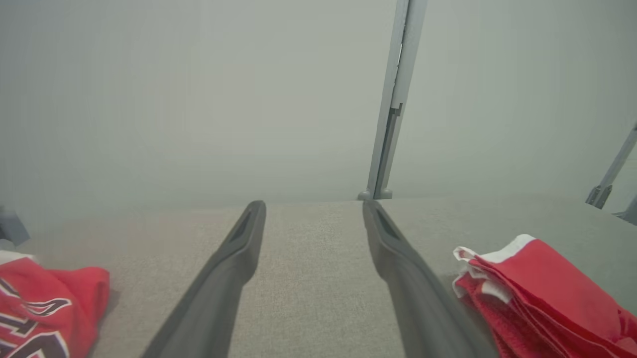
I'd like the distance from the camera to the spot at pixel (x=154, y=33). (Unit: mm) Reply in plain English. Along the camera's viewing axis, the spot at pixel (x=154, y=33) is 475mm out.
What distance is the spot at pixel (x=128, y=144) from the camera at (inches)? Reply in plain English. From the viewpoint of this photo, the spot at pixel (x=128, y=144) is 22.1in away.
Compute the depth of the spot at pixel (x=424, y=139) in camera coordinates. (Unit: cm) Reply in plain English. From where the picture was taken, the spot at pixel (x=424, y=139) is about 72.2cm away.
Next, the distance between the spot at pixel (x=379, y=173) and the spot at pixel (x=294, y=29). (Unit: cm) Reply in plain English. Straight-line distance, the spot at pixel (x=379, y=173) to the spot at pixel (x=294, y=29): 45.5cm.
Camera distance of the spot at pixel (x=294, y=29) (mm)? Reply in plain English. The spot at pixel (x=294, y=29) sits 525mm from the camera.
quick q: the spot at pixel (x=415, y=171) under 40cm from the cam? No.
